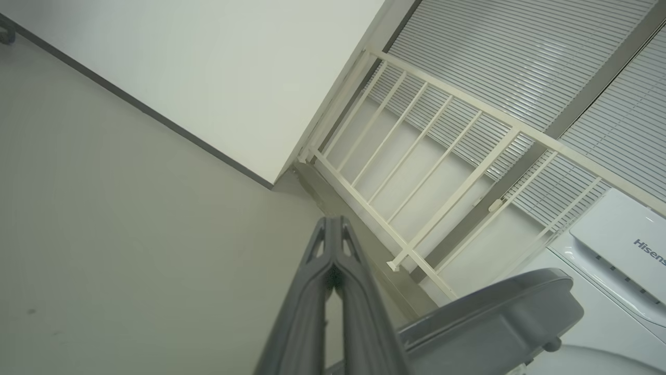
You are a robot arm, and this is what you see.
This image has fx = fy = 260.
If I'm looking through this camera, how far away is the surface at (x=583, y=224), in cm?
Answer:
Approximately 37.6 centimeters.
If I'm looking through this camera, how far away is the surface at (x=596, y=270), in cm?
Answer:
Approximately 35.7 centimeters.
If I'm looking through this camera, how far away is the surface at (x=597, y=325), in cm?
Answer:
Approximately 33.3 centimeters.
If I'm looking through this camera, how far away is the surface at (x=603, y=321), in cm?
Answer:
Approximately 33.0 centimeters.
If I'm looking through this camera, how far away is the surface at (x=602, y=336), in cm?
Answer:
Approximately 32.7 centimeters.
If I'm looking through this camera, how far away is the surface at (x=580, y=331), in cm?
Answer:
Approximately 34.1 centimeters.
